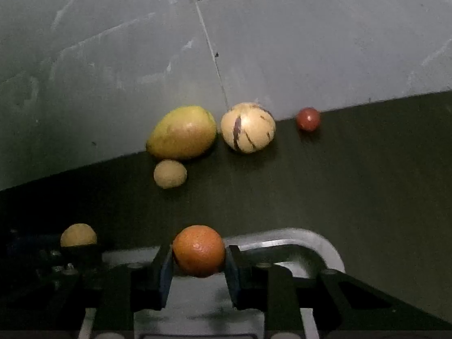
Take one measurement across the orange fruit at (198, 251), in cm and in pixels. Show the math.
True span ≈ 2.4 cm
Endpoints: (198, 224), (198, 277)
Apparent span = 277 - 224 = 53 px
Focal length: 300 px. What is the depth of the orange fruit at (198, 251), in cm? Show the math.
Depth = focal length * true span / apparent span = 300 * 2.4 / 53 = 13.6 cm
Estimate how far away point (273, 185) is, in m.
0.240
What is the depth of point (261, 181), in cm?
24.6
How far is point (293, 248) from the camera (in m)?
0.184
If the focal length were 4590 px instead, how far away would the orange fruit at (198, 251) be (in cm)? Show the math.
Depth = focal length * true span / apparent span = 4590 * 2.4 / 53 = 207.8 cm
